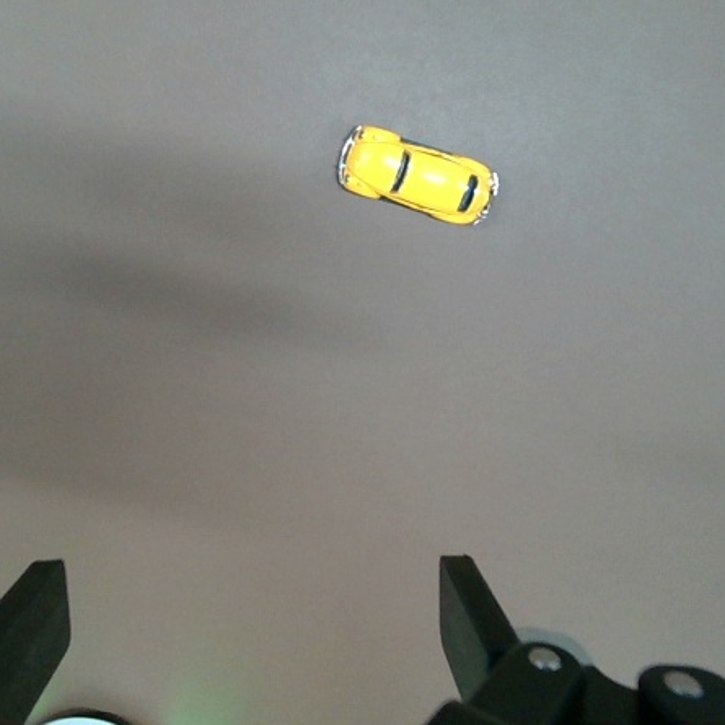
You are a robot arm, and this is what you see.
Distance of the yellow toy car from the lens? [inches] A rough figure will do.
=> 17 inches
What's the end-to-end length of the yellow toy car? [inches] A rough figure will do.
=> 4 inches
